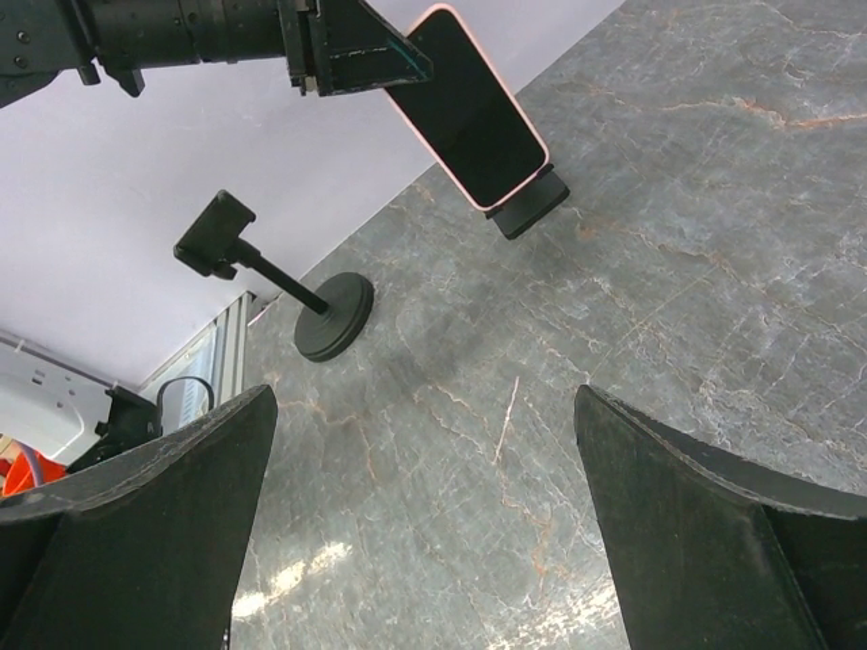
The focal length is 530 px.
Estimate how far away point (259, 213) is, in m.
0.723
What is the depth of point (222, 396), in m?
0.685
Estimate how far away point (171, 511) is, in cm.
9.0
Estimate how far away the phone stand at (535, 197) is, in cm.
47.5
